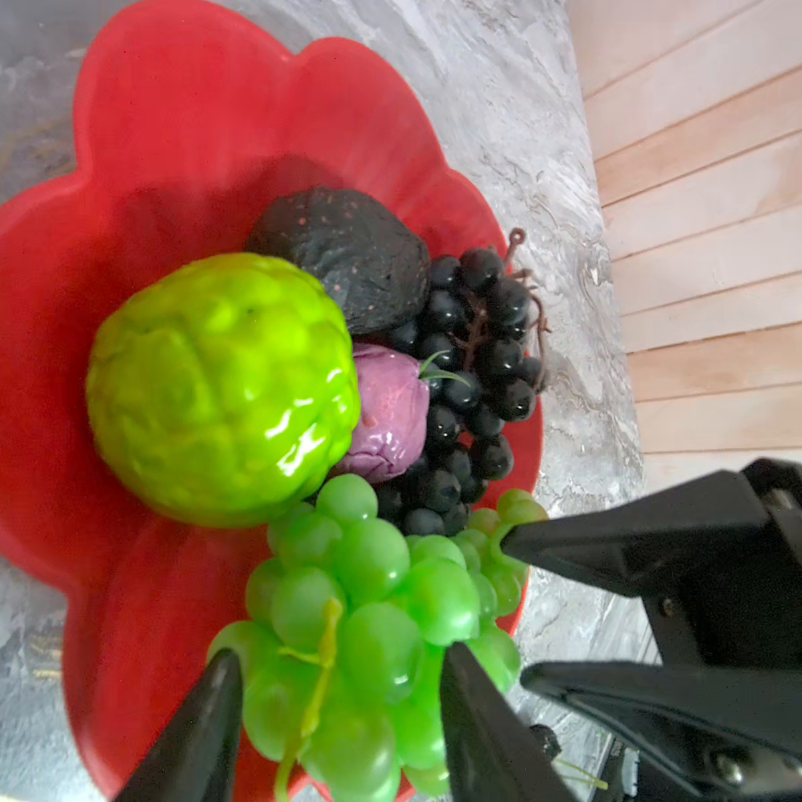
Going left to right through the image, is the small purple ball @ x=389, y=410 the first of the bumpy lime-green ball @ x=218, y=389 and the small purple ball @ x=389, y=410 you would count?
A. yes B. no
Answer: B
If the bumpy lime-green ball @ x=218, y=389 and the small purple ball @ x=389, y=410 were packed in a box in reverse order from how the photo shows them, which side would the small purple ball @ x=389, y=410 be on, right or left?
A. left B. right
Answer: A
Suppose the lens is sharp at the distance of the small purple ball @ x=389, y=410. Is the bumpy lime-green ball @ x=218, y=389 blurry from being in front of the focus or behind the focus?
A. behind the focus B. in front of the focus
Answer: B
